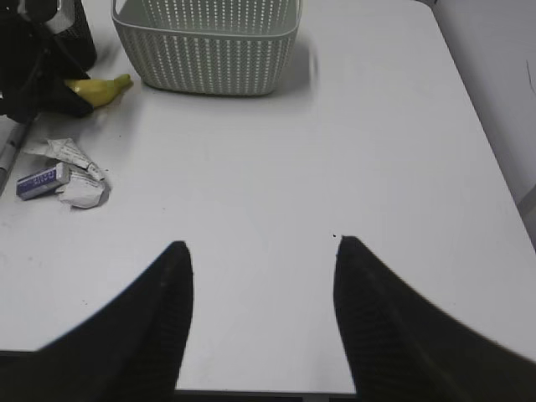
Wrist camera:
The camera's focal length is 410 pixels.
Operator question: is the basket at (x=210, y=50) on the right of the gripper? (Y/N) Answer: N
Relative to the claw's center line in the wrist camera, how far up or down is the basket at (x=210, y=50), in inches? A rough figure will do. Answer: 1 inch up
